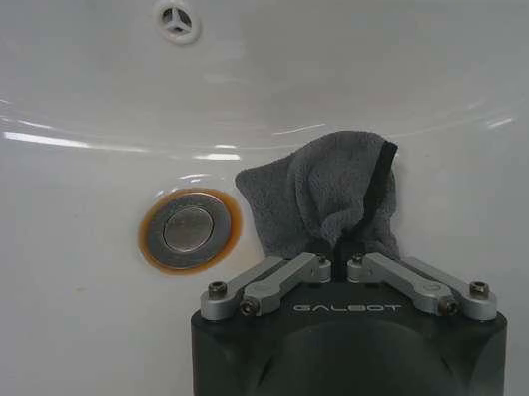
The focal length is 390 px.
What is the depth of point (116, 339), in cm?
22.0
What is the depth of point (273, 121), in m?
0.267
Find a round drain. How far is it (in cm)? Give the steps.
Pixel: (187, 231)
Endpoints: (146, 253), (227, 208)
Span in pixels = √((227 − 146)² + (253 − 208)²) = 93 px
Physical span ≈ 5.8 cm
Distance from the camera = focal length × physical span / span in pixels = 390 × 5.8 / 93 = 24.3 cm
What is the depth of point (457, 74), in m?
0.232
